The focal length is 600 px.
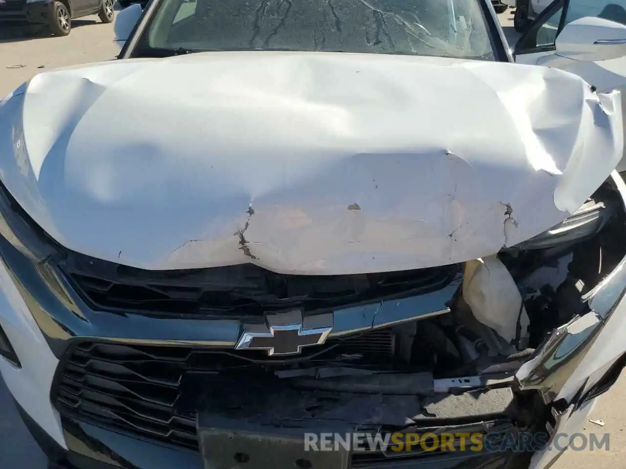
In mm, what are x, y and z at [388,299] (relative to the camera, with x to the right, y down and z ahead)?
(190, 165, 1515)

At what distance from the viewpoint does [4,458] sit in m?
2.23

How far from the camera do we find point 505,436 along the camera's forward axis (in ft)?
5.11

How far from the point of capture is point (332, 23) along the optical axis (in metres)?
2.65

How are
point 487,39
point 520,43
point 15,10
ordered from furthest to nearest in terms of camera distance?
point 15,10 > point 520,43 > point 487,39

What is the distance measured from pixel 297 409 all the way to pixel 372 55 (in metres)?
1.51

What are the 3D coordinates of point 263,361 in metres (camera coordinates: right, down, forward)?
(-0.13, 0.33, 1.56)

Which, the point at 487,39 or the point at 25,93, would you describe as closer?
the point at 25,93

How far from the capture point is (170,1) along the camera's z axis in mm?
2916

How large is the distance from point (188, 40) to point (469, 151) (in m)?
1.66

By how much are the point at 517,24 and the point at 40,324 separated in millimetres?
8687

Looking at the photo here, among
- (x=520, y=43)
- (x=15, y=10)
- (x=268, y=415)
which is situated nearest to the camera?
(x=268, y=415)

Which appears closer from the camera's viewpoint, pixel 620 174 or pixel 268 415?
pixel 268 415

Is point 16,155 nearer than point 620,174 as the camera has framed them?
Yes

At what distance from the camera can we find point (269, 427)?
1.47 metres

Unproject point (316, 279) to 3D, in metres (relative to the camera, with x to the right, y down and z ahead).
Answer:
(0.01, 0.12, 1.55)

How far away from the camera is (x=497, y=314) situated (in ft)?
5.44

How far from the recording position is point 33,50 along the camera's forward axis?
957 cm

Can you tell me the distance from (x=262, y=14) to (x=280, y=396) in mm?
1831

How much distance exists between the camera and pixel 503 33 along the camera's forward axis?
2.68 m

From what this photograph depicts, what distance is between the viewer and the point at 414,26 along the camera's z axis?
263 cm

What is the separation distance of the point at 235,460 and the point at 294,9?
199cm

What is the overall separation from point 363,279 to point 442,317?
317 mm
